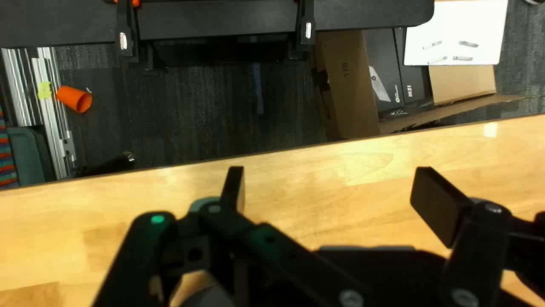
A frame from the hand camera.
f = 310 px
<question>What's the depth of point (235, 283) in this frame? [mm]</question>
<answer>It's about 100 mm away.</answer>
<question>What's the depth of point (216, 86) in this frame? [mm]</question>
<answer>It's about 1188 mm away.</answer>
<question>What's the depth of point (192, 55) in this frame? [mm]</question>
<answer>It's about 1159 mm away.</answer>
